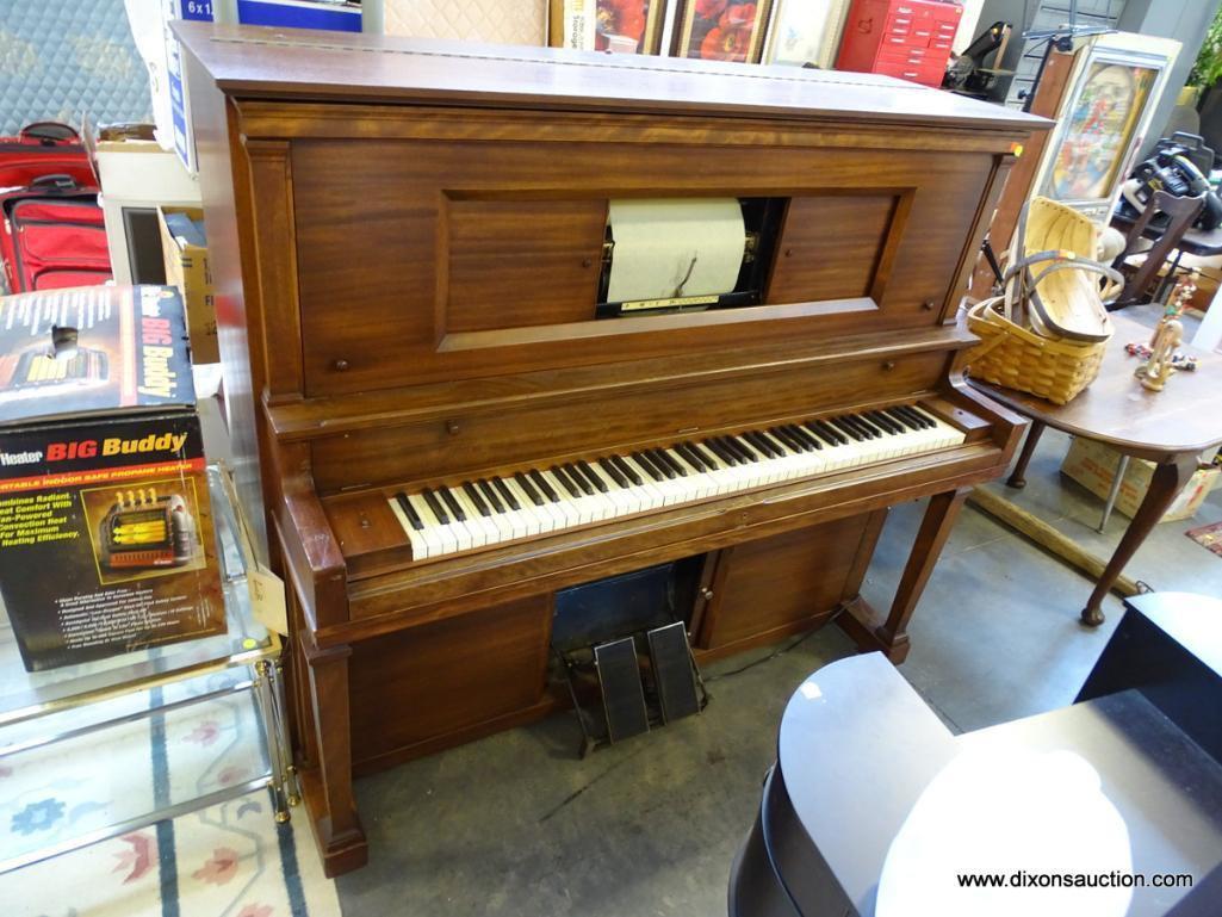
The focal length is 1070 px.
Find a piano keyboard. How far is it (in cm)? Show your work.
Pixel: (657, 479)
Edges: (403, 528), (950, 426)
Apparent size = √((950 − 403)² + (528 − 426)²) = 556 px
Real size ≈ 109.8 cm
Depth = focal length × real size ÷ apparent size = 1070 × 109.8 ÷ 556 = 211.3 cm
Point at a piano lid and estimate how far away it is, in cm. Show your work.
Pixel: (558, 78)
Edges: (186, 47), (1047, 126)
Apparent size = √((1047 − 186)² + (126 − 47)²) = 865 px
Real size ≈ 160.1 cm
Depth = focal length × real size ÷ apparent size = 1070 × 160.1 ÷ 865 = 198.0 cm
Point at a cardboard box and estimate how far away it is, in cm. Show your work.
Pixel: (191, 277)
Edges: (177, 206), (209, 363)
Apparent size = √((209 − 177)² + (363 − 206)²) = 160 px
Real size ≈ 36.7 cm
Depth = focal length × real size ÷ apparent size = 1070 × 36.7 ÷ 160 = 245.4 cm
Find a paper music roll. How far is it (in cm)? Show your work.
Pixel: (675, 248)
Edges: (612, 258), (745, 236)
Apparent size = √((745 − 612)² + (258 − 236)²) = 135 px
Real size ≈ 26.2 cm
Depth = focal length × real size ÷ apparent size = 1070 × 26.2 ÷ 135 = 207.7 cm
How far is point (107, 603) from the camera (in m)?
1.968
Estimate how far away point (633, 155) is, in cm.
191.0
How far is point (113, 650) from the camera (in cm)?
202.3
